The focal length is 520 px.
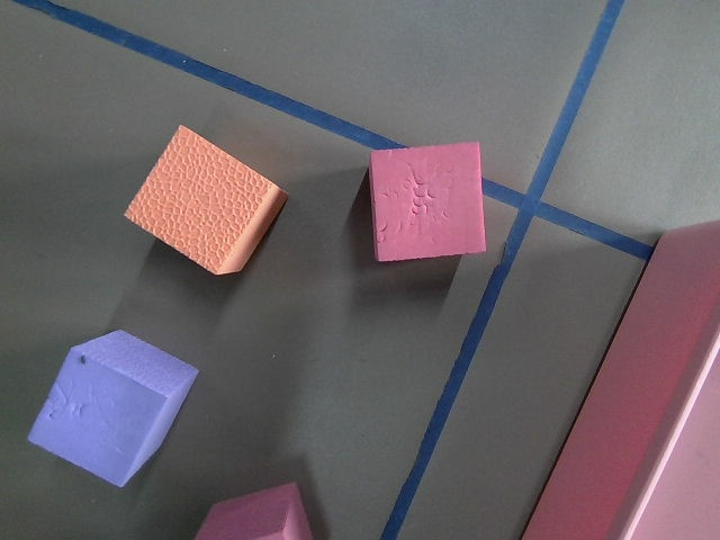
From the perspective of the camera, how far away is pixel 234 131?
0.341 m

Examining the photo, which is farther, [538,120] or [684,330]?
[538,120]

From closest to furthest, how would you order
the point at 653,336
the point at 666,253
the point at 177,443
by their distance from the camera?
the point at 653,336
the point at 666,253
the point at 177,443

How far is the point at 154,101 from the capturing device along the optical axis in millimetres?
340

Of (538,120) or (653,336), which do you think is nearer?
(653,336)

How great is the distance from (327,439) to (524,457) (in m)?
0.134

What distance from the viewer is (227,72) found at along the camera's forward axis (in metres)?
0.339

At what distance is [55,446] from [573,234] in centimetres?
33.9

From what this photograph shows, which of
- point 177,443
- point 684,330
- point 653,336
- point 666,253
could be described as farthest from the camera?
point 177,443

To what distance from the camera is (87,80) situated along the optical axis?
1.112 feet

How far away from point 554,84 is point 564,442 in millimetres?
239

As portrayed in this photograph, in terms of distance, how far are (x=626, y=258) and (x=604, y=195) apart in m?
0.044

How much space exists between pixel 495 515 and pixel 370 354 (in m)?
0.139

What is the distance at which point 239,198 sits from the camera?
0.284m

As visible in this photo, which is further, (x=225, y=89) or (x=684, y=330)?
(x=225, y=89)

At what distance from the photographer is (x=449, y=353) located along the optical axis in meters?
0.348

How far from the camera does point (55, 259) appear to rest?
1.129 feet

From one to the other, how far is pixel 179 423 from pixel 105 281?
0.351 feet

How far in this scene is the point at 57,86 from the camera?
0.339 metres

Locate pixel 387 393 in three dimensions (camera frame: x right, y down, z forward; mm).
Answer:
(18, 84, 349)

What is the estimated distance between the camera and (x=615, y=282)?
34.7 centimetres

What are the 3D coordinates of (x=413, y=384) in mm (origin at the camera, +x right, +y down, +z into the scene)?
(35, 78, 349)

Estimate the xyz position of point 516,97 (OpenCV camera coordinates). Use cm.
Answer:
(10.2, -11.2, 34.1)
